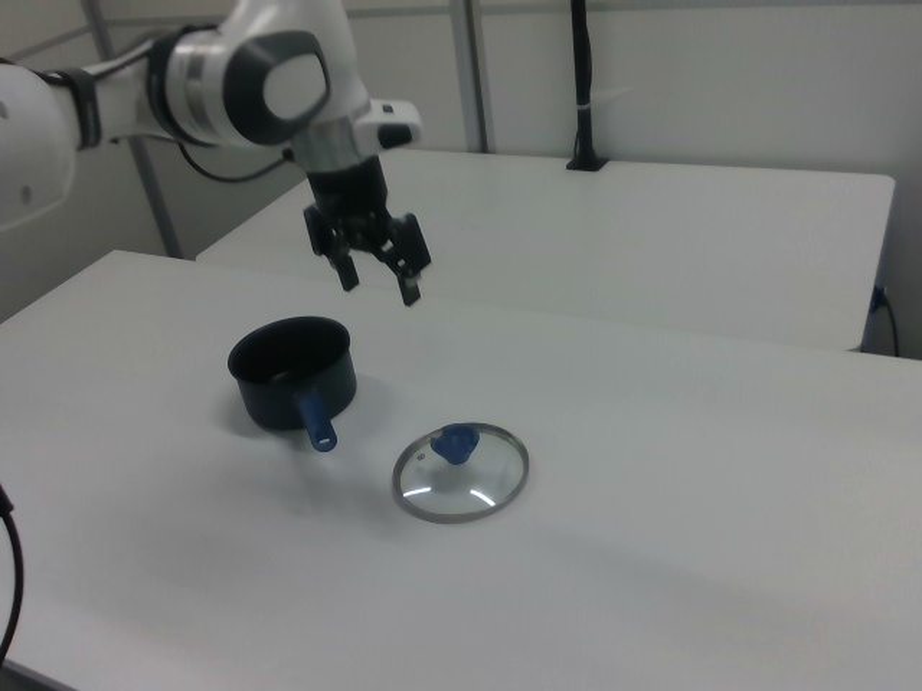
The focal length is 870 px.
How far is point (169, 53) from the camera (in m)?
0.76
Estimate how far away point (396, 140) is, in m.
0.85
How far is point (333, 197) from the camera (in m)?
0.87
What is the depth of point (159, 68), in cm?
75.8
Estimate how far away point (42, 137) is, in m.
0.57
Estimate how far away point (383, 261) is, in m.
0.91
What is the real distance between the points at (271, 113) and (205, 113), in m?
0.06
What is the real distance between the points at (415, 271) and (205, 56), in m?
0.29
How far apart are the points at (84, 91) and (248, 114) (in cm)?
13.4
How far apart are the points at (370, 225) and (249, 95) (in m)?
0.21
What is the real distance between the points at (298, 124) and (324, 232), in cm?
21.4
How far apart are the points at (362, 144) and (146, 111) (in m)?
0.20
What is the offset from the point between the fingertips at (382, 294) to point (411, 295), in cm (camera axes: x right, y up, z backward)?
3.4, -0.4, 4.1
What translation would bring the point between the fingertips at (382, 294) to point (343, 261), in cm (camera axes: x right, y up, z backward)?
-4.4, 3.7, -0.5
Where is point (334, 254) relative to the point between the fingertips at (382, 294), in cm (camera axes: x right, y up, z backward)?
-5.1, 4.4, 1.2
